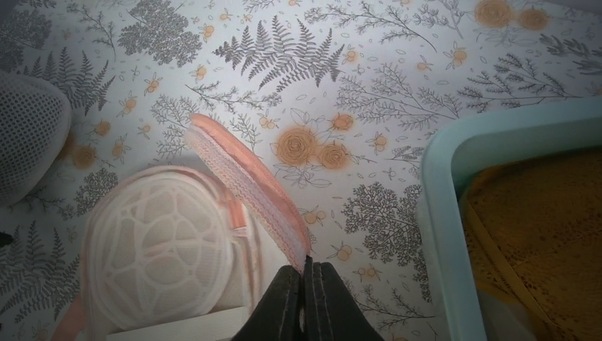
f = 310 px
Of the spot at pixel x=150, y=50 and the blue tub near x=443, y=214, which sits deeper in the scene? The spot at pixel x=150, y=50
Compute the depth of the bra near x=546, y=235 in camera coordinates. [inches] 6.9 inches
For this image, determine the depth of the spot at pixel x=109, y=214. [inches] 12.6 inches
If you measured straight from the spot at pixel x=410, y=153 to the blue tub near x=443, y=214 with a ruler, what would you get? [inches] 6.6 inches
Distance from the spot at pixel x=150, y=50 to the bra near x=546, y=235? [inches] 17.3 inches
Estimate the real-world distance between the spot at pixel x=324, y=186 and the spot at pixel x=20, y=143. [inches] 12.1 inches
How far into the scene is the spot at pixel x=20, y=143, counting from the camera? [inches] 11.9 inches
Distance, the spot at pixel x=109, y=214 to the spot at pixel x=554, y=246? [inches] 14.9 inches
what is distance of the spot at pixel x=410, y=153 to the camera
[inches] 12.1 inches
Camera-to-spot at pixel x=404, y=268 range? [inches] 11.1 inches
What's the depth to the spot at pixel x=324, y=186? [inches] 12.2 inches
